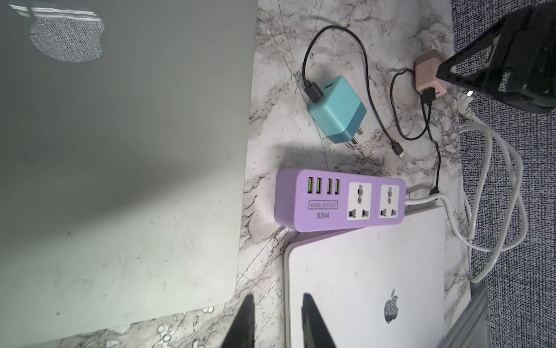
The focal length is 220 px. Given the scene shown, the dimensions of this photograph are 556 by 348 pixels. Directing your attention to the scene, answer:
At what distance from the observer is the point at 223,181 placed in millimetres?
157

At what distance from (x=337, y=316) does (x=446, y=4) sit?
0.46 metres

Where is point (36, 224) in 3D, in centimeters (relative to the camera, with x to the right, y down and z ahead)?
(-12.0, 2.4, 10.6)

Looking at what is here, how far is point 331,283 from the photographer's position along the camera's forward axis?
0.22m

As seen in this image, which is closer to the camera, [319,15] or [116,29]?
[116,29]

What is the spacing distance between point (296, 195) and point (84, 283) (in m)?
0.14

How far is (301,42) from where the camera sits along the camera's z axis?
0.21 m

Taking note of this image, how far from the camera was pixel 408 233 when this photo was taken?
0.29 metres

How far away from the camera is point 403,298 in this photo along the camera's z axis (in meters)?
0.29

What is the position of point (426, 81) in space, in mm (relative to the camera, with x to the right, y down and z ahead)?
(195, -114, 299)

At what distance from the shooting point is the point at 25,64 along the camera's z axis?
0.10 m

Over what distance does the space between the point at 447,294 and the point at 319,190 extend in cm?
38.3

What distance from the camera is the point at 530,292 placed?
43.4 cm

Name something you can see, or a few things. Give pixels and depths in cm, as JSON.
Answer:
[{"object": "gray laptop", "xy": [87, 150], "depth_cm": 11.6}]

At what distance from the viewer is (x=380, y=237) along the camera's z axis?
26.0cm

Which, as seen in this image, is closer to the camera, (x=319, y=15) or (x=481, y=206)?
(x=319, y=15)

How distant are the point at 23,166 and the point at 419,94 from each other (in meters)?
0.40

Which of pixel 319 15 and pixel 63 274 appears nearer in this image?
pixel 63 274
